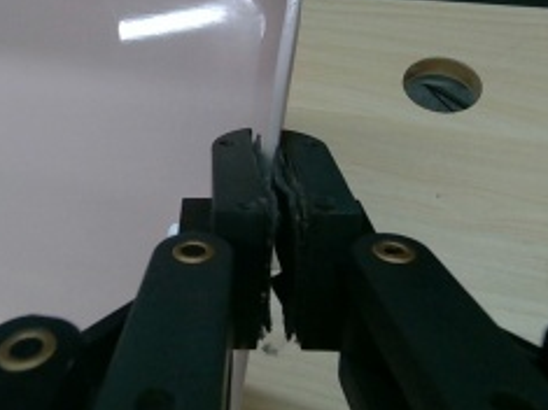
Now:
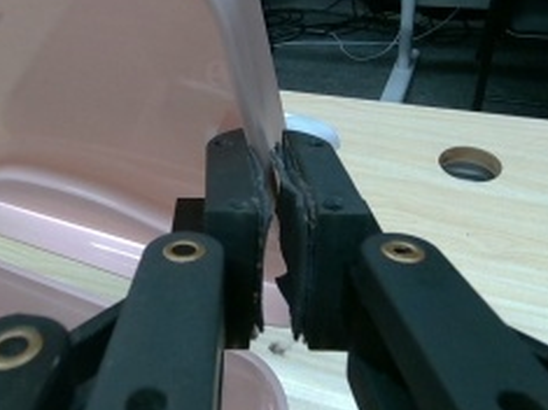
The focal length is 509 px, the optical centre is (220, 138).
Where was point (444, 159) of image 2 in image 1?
[409, 76]
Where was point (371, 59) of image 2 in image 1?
out of view
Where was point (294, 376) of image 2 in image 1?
out of view
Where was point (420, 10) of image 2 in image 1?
out of view
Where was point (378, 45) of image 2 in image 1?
out of view
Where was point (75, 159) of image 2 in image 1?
out of view
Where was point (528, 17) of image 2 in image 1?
out of view
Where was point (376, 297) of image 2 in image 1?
on the gripper
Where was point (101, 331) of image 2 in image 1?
on the gripper
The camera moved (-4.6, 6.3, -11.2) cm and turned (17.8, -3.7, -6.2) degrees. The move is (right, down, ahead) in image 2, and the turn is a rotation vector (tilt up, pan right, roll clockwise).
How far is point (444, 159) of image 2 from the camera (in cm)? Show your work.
Same point in image 1: (409, 76)
Lens distortion: small
Corrected for the turn = (409, 76) rotated by (-17.8, 3.7, 6.2) degrees = (448, 260)
Disparity in y = 260 − 159 = 101 px
Pixels from centre = 260 − 138 = 122 px
Depth = (focal length × move down − pixels from centre × move ahead) ÷ disparity = (509 × 6.3 − 122 × (-11.2)) ÷ 101 = (3206.7 − (-1366.4)) ÷ 101 = 4573.1 ÷ 101 = 45.3 cm
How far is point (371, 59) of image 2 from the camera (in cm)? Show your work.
Same point in image 1: out of view, so can't triangulate
Depth ≈ 183.5 cm
